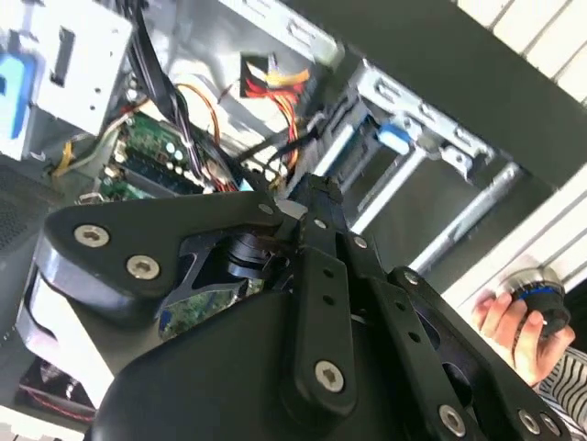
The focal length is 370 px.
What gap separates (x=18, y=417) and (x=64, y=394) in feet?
0.116

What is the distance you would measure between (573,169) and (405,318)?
0.497 ft

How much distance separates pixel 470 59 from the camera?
15.5 cm

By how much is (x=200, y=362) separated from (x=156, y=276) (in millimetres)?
19

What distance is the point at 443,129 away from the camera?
0.577ft

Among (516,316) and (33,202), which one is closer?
(33,202)

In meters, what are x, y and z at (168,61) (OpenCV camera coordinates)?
(-0.091, -0.116, 0.266)

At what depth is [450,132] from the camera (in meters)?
0.176

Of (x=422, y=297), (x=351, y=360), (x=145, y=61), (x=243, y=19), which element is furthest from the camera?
(x=243, y=19)

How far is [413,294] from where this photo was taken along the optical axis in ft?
0.359

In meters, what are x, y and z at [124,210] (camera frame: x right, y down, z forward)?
(-0.038, -0.002, 0.082)

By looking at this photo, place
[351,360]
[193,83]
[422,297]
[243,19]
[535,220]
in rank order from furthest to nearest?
[535,220]
[193,83]
[243,19]
[422,297]
[351,360]

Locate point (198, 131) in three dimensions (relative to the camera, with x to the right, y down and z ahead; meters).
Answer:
(-0.075, -0.070, 0.292)

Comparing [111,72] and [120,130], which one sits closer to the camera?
[111,72]

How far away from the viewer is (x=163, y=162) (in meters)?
0.346

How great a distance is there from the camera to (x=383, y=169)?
0.205 meters

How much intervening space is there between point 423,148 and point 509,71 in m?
0.054

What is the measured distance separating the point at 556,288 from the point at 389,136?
14.30 inches

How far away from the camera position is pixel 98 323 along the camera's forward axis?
66 millimetres

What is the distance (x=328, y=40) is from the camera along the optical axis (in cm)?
15.7

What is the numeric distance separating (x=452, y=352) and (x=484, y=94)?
12.0 centimetres

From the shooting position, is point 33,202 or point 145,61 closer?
point 145,61

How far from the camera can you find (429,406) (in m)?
0.065
